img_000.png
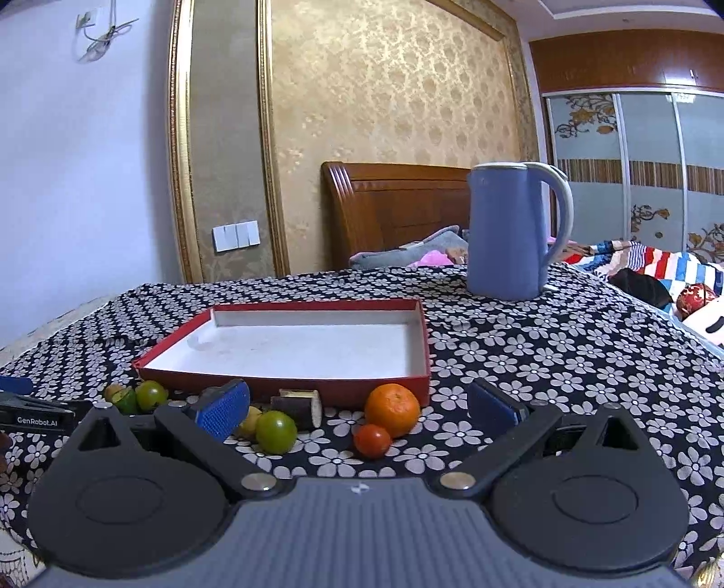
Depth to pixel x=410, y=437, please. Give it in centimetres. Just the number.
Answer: 24
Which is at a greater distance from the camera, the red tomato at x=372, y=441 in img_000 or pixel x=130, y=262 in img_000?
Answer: pixel x=130, y=262 in img_000
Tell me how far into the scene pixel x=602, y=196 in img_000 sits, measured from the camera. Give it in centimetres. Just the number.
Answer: 257
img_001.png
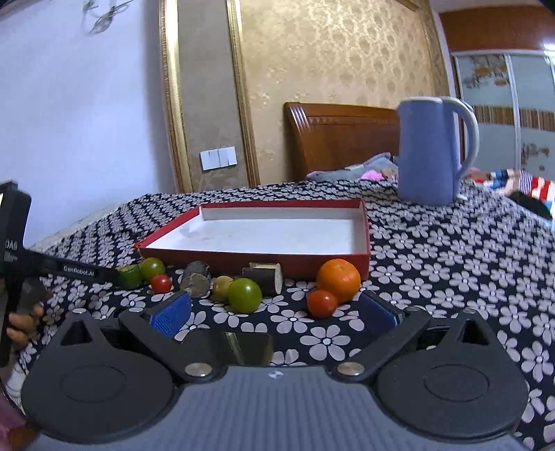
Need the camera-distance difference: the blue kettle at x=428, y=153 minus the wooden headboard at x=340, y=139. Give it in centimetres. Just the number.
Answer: -99
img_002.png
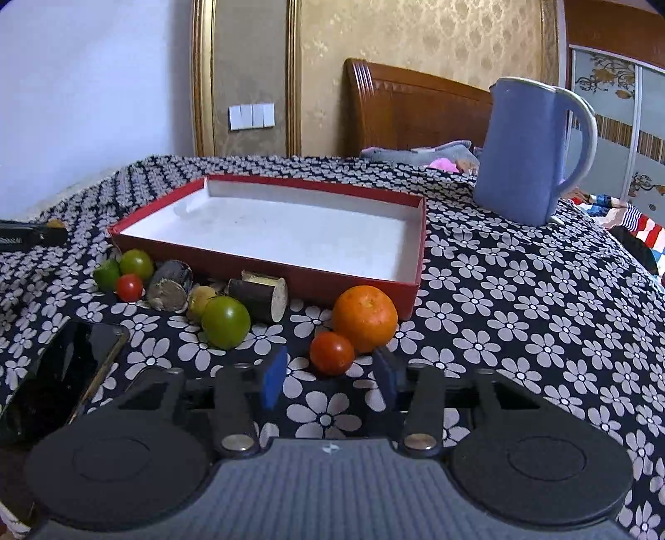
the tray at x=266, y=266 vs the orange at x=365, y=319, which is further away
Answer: tray
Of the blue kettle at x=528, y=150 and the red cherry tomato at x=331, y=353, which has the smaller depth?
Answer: red cherry tomato
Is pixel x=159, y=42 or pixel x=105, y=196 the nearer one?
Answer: pixel x=105, y=196
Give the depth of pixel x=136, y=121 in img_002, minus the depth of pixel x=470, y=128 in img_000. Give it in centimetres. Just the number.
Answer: -109
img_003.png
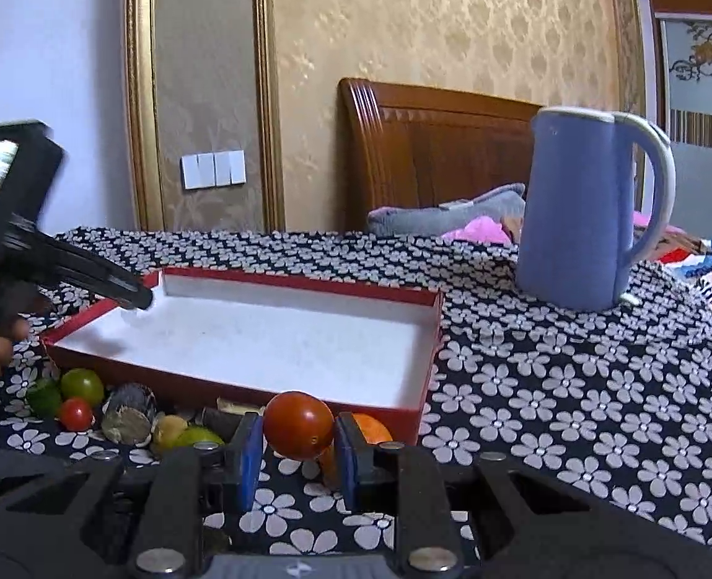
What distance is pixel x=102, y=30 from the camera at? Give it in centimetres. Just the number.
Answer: 96
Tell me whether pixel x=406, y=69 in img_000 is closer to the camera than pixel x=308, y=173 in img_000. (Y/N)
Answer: N
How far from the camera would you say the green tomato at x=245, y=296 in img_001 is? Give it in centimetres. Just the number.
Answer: 23
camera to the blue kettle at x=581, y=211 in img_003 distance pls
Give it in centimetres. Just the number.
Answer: 48
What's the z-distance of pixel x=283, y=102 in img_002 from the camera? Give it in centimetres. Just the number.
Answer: 104
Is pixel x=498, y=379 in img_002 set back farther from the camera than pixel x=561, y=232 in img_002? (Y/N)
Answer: N
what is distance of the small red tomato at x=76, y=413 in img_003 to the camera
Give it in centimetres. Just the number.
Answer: 27
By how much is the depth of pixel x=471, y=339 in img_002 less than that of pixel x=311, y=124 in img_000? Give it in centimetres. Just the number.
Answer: 109
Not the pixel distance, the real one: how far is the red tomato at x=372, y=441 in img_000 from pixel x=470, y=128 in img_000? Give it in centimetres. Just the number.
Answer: 225
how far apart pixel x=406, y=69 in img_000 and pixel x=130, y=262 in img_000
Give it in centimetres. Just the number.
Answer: 166
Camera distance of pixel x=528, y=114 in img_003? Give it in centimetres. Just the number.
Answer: 174
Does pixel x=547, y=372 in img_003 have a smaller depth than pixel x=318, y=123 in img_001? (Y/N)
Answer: Y
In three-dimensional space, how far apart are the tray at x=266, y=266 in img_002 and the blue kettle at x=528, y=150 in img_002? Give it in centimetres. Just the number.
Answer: 41
